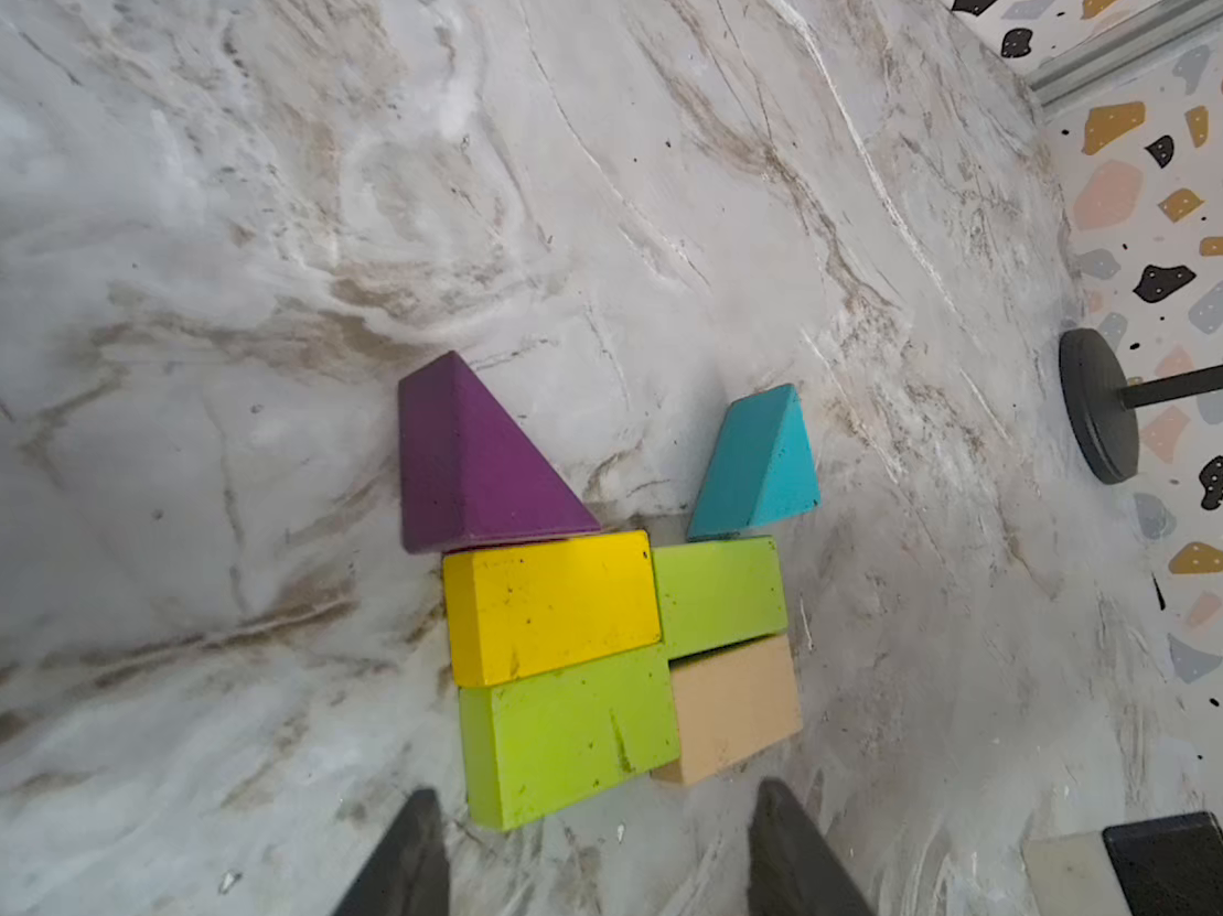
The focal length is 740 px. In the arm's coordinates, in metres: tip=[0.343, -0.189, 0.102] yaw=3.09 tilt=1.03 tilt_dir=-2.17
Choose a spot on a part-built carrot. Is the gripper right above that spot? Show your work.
Part-built carrot: pixel (557, 609)
Where the gripper would land: (320, 774)
Gap right in the image ≈ 0.051 m
Gap up in the image ≈ 0.035 m
Image right, in the arm's axes = (cos(yaw), sin(yaw)) = (cos(3.09), sin(3.09)) = (-0.999, 0.052)
Image up, in the arm's axes = (-sin(yaw), cos(yaw)) = (-0.052, -0.999)
Move = gap right · image right + gap up · image up = 0.051 · (-0.999, 0.052) + 0.035 · (-0.052, -0.999) = (-0.053, -0.032) m
New position = tip + move = (0.343, -0.189) + (-0.053, -0.032) = (0.290, -0.221) m
Distance to move = √((-0.053)² + (-0.032)²) = 0.062 m
Lined up (within 0.02 m)? 0.062 ≥ 0.02, so no
